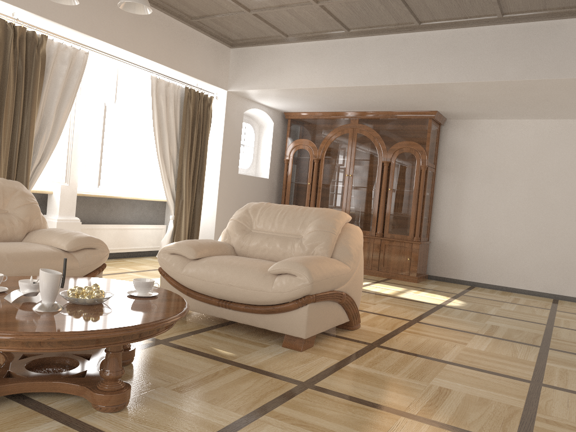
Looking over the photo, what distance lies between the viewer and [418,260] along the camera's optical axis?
21.9 feet

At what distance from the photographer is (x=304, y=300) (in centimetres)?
308

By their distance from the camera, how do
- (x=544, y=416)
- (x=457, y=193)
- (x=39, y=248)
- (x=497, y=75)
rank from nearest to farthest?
(x=544, y=416) < (x=39, y=248) < (x=497, y=75) < (x=457, y=193)

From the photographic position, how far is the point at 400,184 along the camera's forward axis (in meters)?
6.86

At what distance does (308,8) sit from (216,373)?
3884 millimetres

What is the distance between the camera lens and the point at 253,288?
3.24 metres

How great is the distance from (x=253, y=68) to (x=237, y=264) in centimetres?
368

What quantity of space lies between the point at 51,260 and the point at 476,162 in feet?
18.5

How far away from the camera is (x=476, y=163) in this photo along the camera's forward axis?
22.6 ft

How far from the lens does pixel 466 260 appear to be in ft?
22.8

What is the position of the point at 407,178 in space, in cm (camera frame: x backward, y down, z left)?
(-681, -51, -163)

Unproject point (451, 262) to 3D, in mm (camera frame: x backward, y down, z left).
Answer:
(-7040, 663, -2306)

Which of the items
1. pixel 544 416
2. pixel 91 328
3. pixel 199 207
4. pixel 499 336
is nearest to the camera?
pixel 91 328

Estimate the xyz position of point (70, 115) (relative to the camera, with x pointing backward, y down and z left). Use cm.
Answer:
(-500, -101, 218)

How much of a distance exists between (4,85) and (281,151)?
172 inches

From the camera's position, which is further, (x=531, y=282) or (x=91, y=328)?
(x=531, y=282)

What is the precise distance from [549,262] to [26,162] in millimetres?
6119

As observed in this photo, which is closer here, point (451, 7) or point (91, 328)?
point (91, 328)

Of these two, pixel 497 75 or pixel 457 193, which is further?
pixel 457 193

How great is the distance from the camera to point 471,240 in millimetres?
6910

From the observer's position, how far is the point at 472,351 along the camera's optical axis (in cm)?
347

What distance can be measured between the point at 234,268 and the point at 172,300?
3.18 feet

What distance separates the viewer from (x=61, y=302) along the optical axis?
2.17 m
